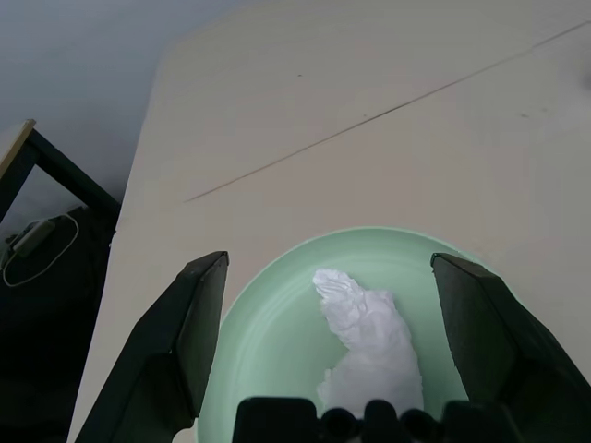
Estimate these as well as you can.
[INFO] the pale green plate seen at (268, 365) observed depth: 23.2 cm.
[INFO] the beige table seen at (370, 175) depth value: 31.6 cm.
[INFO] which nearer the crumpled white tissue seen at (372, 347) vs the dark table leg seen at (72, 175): The crumpled white tissue.
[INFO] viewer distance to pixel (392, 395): 16.7 cm.
